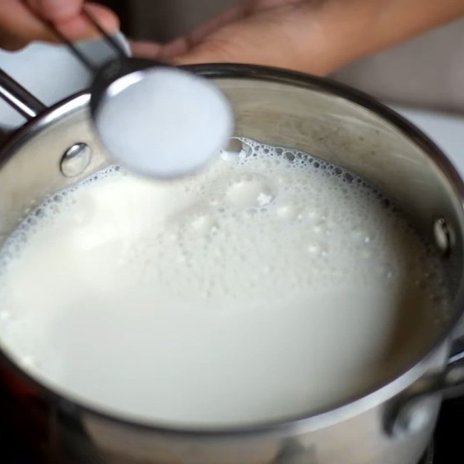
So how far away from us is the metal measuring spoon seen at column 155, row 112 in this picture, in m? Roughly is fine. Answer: It's roughly 0.34 m from the lens.
